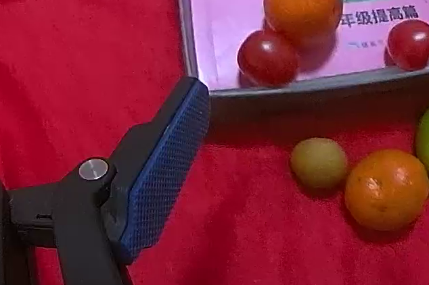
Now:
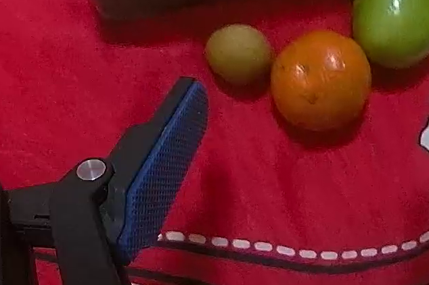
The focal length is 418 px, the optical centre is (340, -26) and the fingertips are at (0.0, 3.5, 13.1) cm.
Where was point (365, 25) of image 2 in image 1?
[426, 143]
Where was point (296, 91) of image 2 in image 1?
[368, 200]
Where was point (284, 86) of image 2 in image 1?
[358, 195]
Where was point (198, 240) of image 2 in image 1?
out of view
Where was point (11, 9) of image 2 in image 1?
[105, 97]
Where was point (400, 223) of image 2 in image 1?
out of view
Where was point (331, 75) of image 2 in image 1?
[399, 189]
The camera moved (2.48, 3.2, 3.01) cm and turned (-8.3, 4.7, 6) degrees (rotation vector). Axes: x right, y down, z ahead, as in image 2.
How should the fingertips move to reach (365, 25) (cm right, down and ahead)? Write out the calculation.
In image 1: (426, 143)
Lens distortion: too large to triangulate
Depth by eye ~ 17.6 cm
Right of the camera = (x - centre x) * depth / focal length = (365 - 340) * 17.6 / 418 = 1.1 cm
Down from the camera = (y - centre y) * depth / focal length = (25 - (-26)) * 17.6 / 418 = 2.1 cm
Offset = (right, down, depth) - fingertips = (1.1, 2.1, 17.6) - (0.0, 3.5, 13.1) = (1.1, -1.4, 4.5) cm
If I closed now, would that point be between the fingertips? no
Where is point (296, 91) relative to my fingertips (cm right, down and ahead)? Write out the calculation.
In image 1: (368, 200)
Lens distortion: too large to triangulate
Depth by eye ~ 15.4 cm
Right of the camera ~ -1.7 cm
Down from the camera ~ 4.5 cm
Offset = (right, down, depth) - fingertips = (-1.7, 4.5, 15.4) - (0.0, 3.5, 13.1) = (-1.7, 1.0, 2.3) cm
If I closed now, would that point be between the fingertips? no
